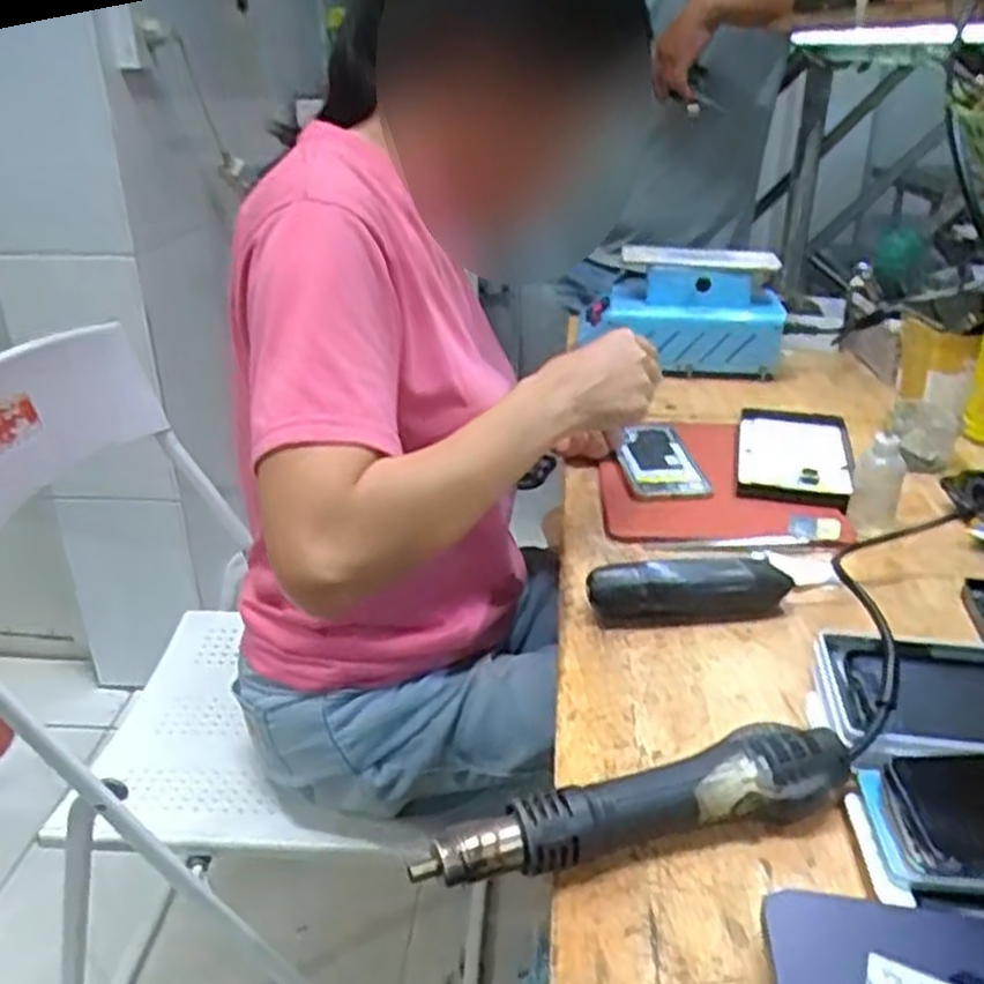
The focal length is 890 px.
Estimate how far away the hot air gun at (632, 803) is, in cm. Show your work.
Opposite edges: (409, 867), (850, 769)
Real size ~ 22.9 cm
Size in pixels = sqrt((850 - 409)**2 + (867 - 769)**2) = 452 px
Depth = focal length * real size / size in pixels = 890 * 22.9 / 452 = 45.1 cm
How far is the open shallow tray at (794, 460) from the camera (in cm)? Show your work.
Opposite edges: (735, 460), (853, 460)
Real size ~ 11.0 cm
Size in pixels = 853 - 735 = 118 px
Depth = focal length * real size / size in pixels = 890 * 11.0 / 118 = 83.0 cm
